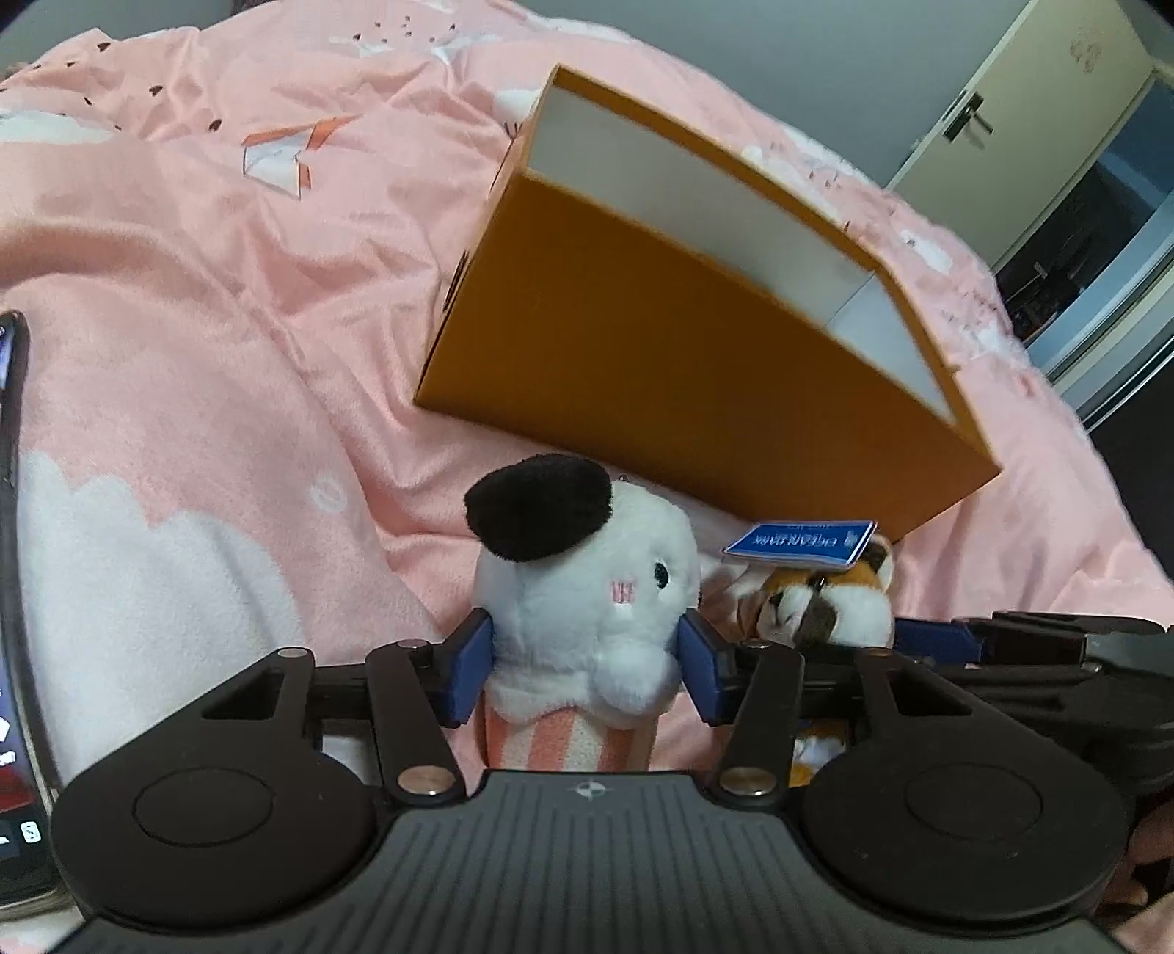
What's the grasp width for the white plush dog at pixel (588, 595) in centimeters?
Answer: ~6.0 cm
What's the 3D distance the pink blanket at pixel (184, 294) to the white plush dog at pixel (588, 595) in centimeters?
Answer: ~15.6 cm
